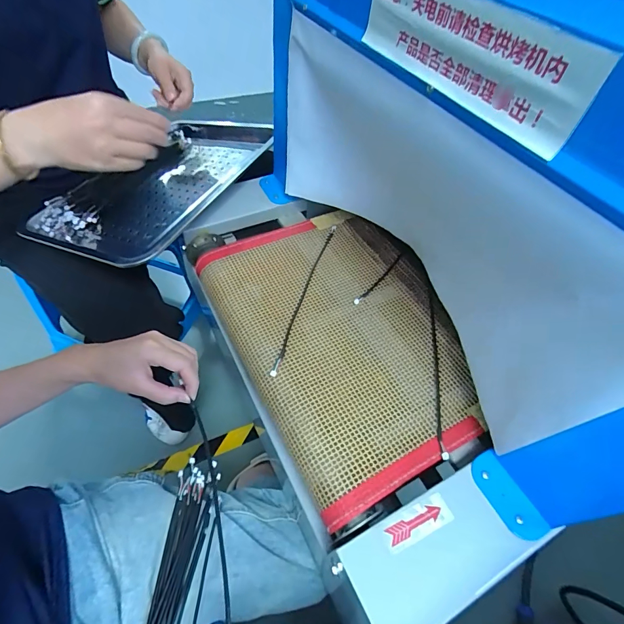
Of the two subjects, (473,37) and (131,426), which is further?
(131,426)

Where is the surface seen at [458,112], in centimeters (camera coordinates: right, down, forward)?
(11.0, -15.2, 28.3)

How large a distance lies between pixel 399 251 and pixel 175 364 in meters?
0.35

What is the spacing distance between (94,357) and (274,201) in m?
0.38

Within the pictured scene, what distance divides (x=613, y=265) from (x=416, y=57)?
218 mm

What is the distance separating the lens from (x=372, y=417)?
16.75 inches

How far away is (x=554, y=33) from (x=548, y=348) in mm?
228

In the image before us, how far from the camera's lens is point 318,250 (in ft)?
1.87

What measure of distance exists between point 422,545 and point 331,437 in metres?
0.12

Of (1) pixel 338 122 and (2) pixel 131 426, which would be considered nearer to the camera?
(1) pixel 338 122

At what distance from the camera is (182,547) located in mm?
416

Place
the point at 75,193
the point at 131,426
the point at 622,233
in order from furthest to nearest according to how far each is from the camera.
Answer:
the point at 131,426
the point at 75,193
the point at 622,233

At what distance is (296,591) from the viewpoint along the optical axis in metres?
0.46

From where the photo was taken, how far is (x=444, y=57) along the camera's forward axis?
27.9cm

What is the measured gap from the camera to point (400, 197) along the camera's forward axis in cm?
47.2

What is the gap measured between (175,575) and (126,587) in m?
0.05

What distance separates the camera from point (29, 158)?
1.225 ft

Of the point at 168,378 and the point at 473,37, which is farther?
the point at 168,378

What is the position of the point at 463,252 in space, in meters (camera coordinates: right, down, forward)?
(0.169, -0.068, 0.424)

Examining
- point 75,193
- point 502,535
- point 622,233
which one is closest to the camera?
point 622,233

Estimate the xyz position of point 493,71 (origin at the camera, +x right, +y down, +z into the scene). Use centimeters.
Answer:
(12.3, -16.3, 25.2)

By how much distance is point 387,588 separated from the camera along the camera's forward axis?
328mm

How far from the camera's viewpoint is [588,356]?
280 millimetres
